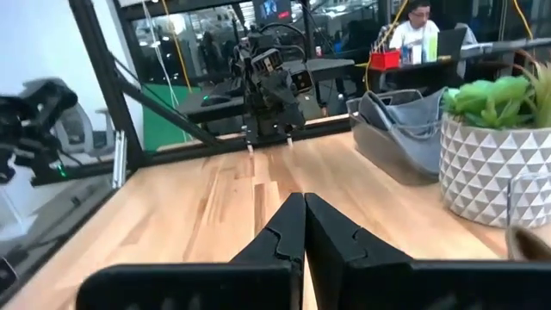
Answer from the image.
Could you tell me how far apart the surface at [459, 249] and the surface at [190, 193] really are, in m? Use a full sentence.

From the surface at [459, 249] to the surface at [190, 193] it is 0.455 m.

Relative to the camera, is the surface at [405, 36] nearer than the surface at [498, 236]? Return a boolean.

False

Which of the surface at [114, 132] or the surface at [180, 68] is the shorter distance from the camera? Use a full sentence.

Of the surface at [114, 132] and the surface at [180, 68], the shallower in depth is the surface at [114, 132].

depth from camera for the surface at [190, 193]
(Unit: m) Use a full sentence.

The distance between the camera and the surface at [190, 193] comes out to 0.559 m.

